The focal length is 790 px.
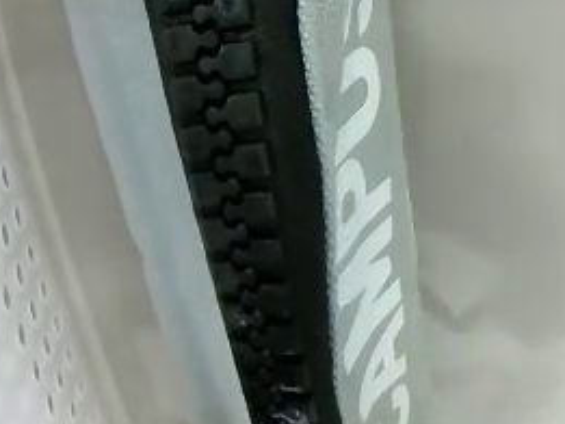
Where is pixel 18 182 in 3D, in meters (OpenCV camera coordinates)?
(-0.075, -0.008, 0.215)

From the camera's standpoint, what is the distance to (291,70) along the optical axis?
0.135 metres

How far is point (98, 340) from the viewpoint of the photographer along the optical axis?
0.238 meters

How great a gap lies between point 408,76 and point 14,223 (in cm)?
11.9

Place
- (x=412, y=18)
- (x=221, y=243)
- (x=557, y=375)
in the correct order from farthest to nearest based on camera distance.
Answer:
1. (x=557, y=375)
2. (x=412, y=18)
3. (x=221, y=243)

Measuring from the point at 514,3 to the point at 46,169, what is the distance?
0.142m

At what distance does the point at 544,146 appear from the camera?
0.233 meters

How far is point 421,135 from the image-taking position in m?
0.225

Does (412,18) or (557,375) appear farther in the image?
(557,375)

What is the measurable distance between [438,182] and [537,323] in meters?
0.067

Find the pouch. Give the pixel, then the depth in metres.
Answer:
(308, 102), 0.140 metres

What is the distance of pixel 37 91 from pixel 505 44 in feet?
0.438

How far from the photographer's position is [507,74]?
22.3 cm

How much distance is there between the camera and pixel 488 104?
0.226 meters

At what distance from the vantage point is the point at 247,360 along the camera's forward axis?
15.6cm

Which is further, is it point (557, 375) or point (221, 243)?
point (557, 375)

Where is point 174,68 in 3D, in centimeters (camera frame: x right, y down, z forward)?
(-1.9, -2.5, 13.4)

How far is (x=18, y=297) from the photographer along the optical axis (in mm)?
213
